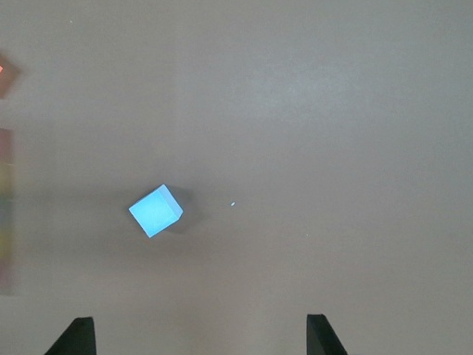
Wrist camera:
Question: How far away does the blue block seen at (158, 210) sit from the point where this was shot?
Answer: 58.7 cm

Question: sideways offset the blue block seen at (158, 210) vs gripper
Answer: Left 9.4 cm

